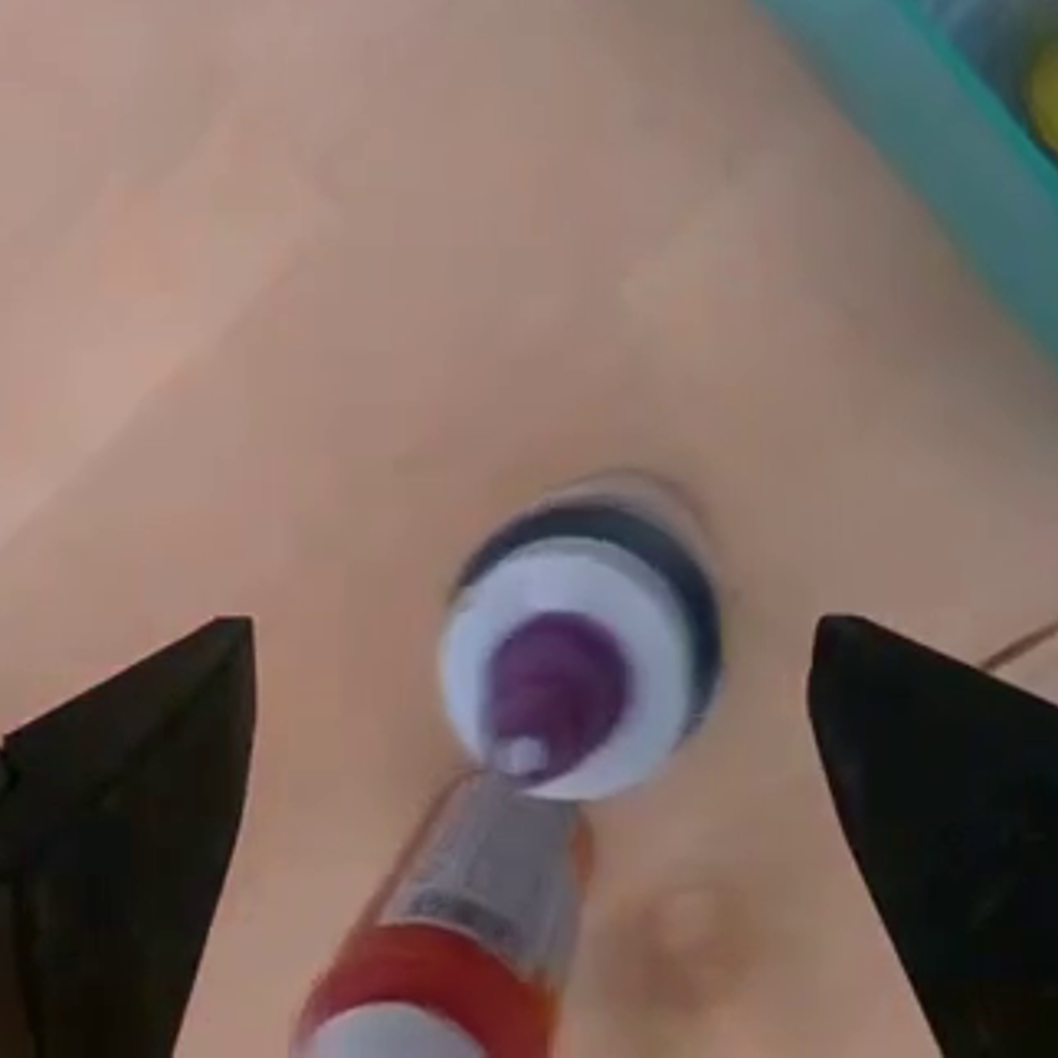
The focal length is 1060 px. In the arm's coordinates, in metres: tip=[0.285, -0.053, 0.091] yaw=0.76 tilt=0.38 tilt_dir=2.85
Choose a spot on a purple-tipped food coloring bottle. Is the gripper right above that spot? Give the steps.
Purple-tipped food coloring bottle: at (574, 650)
Spot straight below the gripper: (513, 641)
Error right in the picture ~ 0.007 m
Error up in the picture ~ -0.001 m
Picture right, in the arm's axes = (cos(yaw), sin(yaw)) = (cos(0.76), sin(0.76)) = (0.725, 0.689)
Picture up, in the arm's axes = (-sin(yaw), cos(yaw)) = (-0.689, 0.725)
Move = error right * picture right + error up * picture up = 0.007 * (0.725, 0.689) + (-0.001) * (-0.689, 0.725) = (0.006, 0.004) m
Target = tip + move = (0.285, -0.053) + (0.006, 0.004) = (0.291, -0.049) m
Length of the move = sqrt(0.006**2 + 0.004**2) = 0.007 m
Lined up (within 0.02 m)? 0.007 < 0.02, so yes
